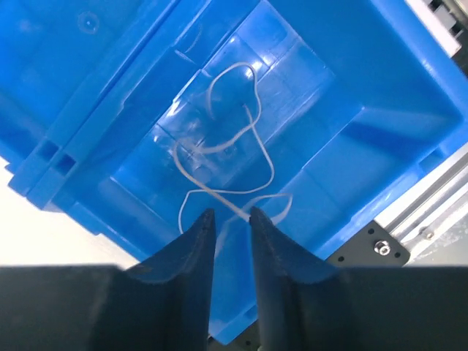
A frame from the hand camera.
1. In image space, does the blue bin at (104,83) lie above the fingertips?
yes
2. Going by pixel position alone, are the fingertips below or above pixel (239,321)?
above
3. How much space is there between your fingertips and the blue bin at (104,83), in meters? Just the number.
0.090
